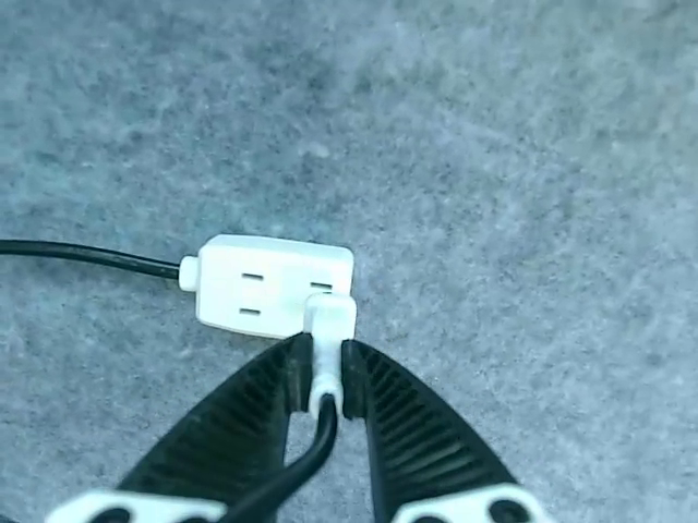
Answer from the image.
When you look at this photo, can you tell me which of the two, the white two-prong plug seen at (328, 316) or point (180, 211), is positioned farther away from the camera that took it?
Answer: It would be point (180, 211).
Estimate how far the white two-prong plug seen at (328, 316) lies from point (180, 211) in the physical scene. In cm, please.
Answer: About 6.6 cm, straight-line.
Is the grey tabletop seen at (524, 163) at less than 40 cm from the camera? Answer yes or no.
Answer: yes
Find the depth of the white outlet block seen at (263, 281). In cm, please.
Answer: Its depth is about 15.2 cm.
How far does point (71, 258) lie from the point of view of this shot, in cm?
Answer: Estimated at 17.1 cm.
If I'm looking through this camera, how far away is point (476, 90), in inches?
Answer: Its depth is about 6.0 in.
